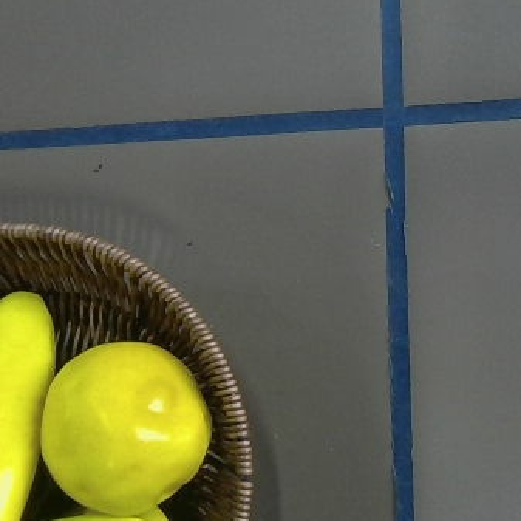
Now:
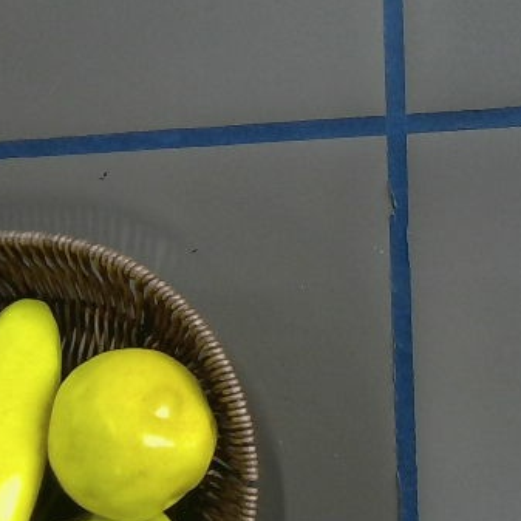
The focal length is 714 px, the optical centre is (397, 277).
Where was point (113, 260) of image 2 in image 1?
[107, 253]
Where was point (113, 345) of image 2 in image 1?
[108, 338]
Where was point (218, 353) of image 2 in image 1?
[213, 346]
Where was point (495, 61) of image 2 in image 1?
[493, 52]
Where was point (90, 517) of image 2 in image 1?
[83, 510]
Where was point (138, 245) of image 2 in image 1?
[133, 237]
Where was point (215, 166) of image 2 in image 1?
[211, 158]
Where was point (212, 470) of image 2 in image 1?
[206, 464]
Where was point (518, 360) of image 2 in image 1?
[515, 355]
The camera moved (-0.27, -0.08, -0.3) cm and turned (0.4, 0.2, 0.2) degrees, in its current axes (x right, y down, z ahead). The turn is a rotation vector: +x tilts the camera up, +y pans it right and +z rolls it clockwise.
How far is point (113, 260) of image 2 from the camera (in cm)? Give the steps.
Match in image 1: (107, 253)
Lens distortion: small
With the camera's turn undone = (107, 253) rotated by (-0.4, -0.2, -0.2) degrees = (104, 259)
Shift in x = 104 - 113 = -9 px, too small to triangulate
Estimated depth ≈ 33.8 cm
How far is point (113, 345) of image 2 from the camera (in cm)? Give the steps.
Match in image 1: (108, 338)
Lens distortion: small
With the camera's turn undone = (108, 338) rotated by (-0.4, -0.2, -0.2) degrees = (105, 344)
Shift in x = 105 - 113 = -8 px, too small to triangulate
Estimated depth ≈ 37.6 cm
